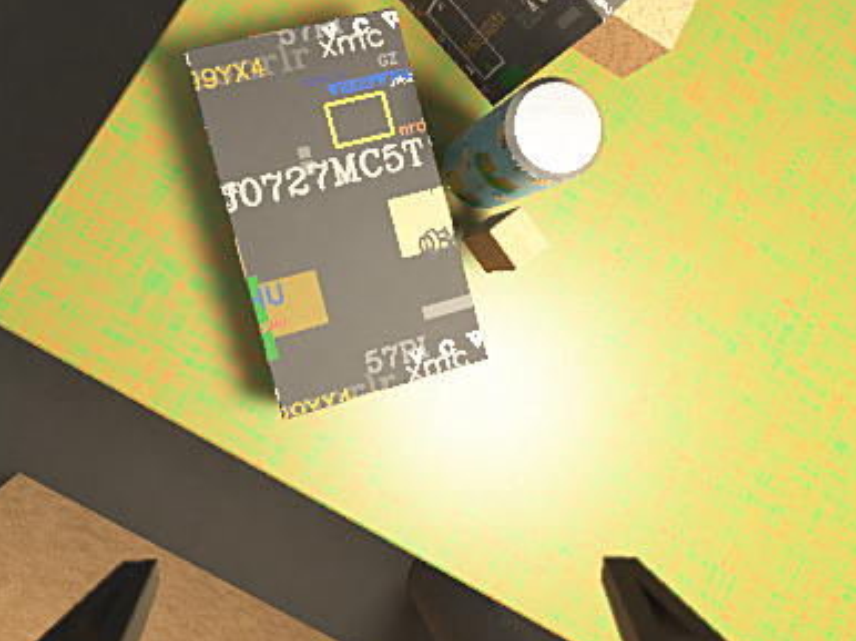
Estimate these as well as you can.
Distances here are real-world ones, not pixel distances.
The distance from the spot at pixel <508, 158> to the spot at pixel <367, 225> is 9.6 cm.
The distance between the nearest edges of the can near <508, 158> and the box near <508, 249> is 0.5 cm.
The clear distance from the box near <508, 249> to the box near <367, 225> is 1.8 cm.
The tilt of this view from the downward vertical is 13 deg.
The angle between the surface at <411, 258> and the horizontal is 0 deg.
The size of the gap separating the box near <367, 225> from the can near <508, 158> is 1.7 cm.
